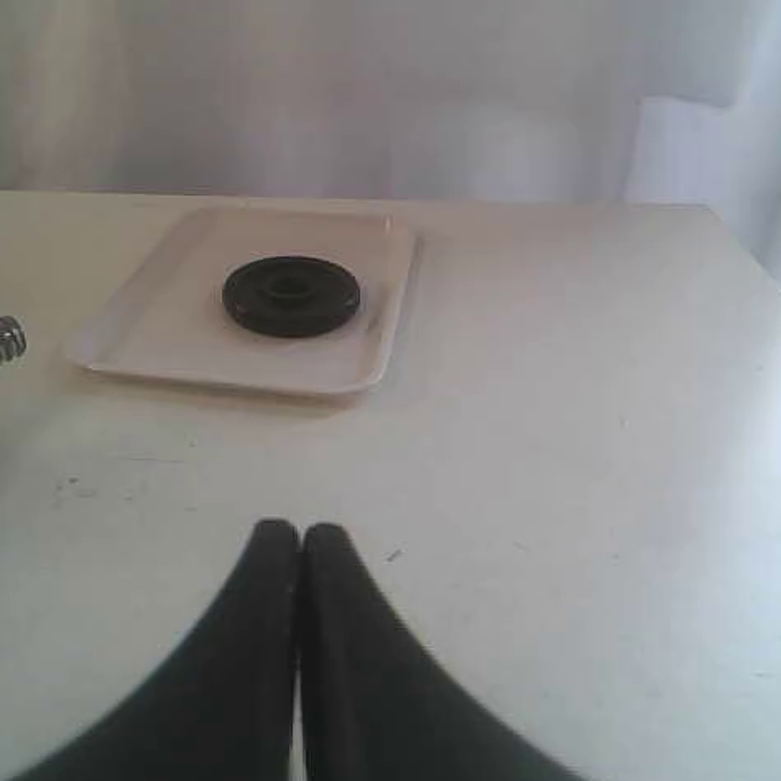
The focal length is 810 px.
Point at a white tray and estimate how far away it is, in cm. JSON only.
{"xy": [165, 328], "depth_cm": 53.9}
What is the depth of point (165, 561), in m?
0.364
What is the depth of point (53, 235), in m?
0.672
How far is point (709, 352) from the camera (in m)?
0.495
